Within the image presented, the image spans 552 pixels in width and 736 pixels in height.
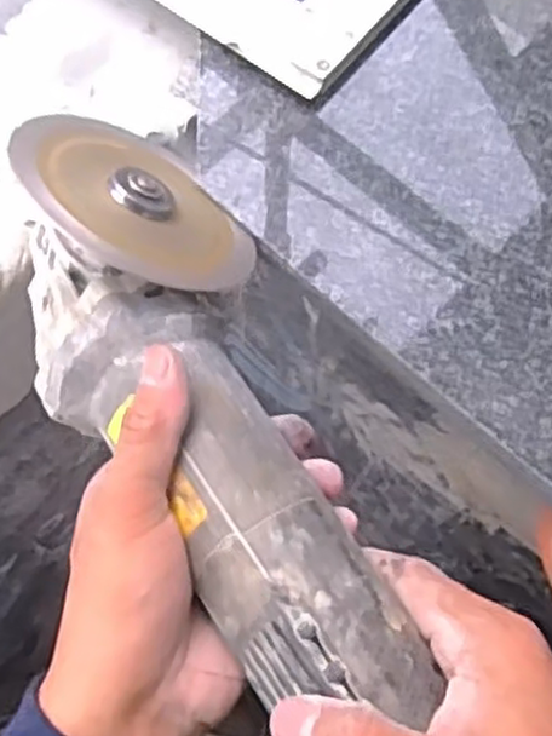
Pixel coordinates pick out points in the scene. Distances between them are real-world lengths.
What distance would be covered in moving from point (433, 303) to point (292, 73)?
0.406 ft

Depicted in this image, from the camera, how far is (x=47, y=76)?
0.44 metres

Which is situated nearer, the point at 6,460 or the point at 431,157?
the point at 431,157

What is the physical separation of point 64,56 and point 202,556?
27.1 cm

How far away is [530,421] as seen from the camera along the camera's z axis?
366mm

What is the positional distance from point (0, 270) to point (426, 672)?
249 millimetres

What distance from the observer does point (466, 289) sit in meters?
0.38

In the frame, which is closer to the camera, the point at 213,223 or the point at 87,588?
the point at 87,588

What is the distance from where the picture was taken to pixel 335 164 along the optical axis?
0.40 meters

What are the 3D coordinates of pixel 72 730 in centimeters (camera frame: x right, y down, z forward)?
(-6.6, 11.6, 29.5)

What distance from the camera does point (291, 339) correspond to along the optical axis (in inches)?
25.93

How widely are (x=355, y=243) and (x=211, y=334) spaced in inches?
3.17

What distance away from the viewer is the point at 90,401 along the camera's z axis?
0.35 metres

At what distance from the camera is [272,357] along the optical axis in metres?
0.72

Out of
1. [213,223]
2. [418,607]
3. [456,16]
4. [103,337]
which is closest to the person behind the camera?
[418,607]

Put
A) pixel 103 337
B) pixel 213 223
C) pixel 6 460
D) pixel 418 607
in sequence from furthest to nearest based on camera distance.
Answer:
pixel 6 460, pixel 213 223, pixel 103 337, pixel 418 607

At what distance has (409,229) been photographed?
391 mm

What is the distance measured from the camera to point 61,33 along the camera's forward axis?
1.468ft

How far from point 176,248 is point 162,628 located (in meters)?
0.14

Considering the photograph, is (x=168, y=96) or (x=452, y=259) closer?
(x=452, y=259)

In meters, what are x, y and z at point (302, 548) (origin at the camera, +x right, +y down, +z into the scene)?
(0.008, 0.059, 0.298)

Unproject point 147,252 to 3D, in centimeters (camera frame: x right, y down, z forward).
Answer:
(-5.0, -4.5, 34.7)

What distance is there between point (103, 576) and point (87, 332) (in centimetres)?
9.0
